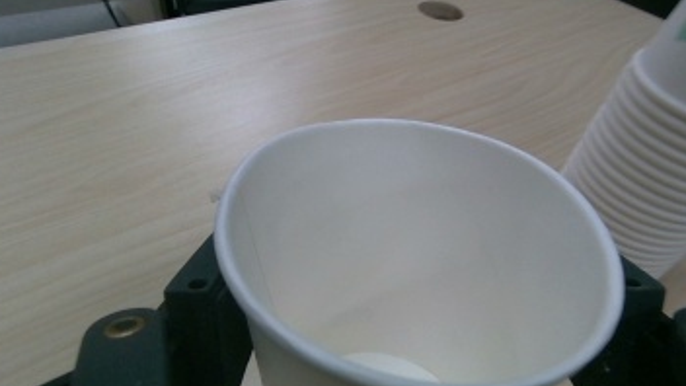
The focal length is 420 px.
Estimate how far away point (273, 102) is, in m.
0.303
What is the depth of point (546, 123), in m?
0.322
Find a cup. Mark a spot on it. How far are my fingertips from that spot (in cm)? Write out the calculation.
Where the fingertips would meet: pixel (389, 240), depth: about 11.4 cm
Cup: pixel (419, 258), depth: about 10.5 cm
Forward = object depth - fingertip depth = 10.5 - 11.4 = -0.9 cm
Right of the fingertips: about 0.7 cm
Down from the fingertips: about 0.4 cm
Distance = sqrt(forward^2 + right^2 + down^2) = sqrt((-0.9)^2 + 0.7^2 + 0.4^2) = 1.2 cm
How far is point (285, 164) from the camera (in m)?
0.084
